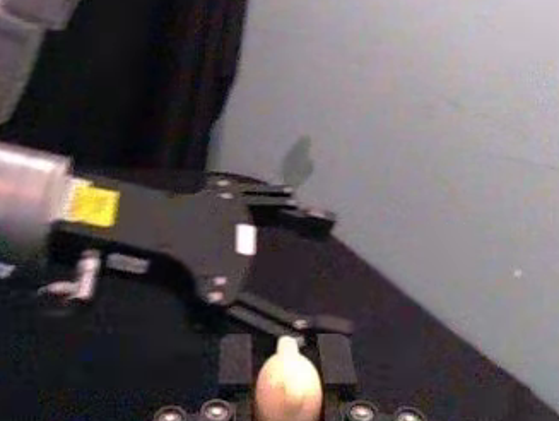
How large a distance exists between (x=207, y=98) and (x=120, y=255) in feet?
2.191

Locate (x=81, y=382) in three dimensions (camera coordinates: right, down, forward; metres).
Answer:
(-0.122, 0.105, 0.419)

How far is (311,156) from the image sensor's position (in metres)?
0.791

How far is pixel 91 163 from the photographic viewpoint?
0.968 meters

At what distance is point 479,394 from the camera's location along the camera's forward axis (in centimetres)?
51.0

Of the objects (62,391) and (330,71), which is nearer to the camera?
(62,391)

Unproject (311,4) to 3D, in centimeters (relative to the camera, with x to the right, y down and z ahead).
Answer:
(3.9, -24.7, 78.8)

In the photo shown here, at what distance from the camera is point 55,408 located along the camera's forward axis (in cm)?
39.3

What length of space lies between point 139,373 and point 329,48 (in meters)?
0.454

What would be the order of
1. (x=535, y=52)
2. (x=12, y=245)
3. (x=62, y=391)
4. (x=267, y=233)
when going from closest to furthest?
1. (x=12, y=245)
2. (x=62, y=391)
3. (x=535, y=52)
4. (x=267, y=233)

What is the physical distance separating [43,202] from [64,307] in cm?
4.9

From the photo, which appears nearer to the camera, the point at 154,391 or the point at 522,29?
the point at 154,391

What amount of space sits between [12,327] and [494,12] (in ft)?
1.466

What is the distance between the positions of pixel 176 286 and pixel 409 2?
0.438 metres

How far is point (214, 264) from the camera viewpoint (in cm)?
32.1

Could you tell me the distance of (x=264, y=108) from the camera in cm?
88.6

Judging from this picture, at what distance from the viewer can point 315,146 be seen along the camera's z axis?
0.784 m

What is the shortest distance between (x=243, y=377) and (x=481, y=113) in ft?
1.563

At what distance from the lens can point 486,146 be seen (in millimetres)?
571

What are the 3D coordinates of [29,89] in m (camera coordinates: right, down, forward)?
(-0.337, -0.162, 0.884)

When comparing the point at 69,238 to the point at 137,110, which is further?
the point at 137,110

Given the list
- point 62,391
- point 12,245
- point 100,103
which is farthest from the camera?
point 100,103

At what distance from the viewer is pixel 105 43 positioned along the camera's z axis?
0.908 meters
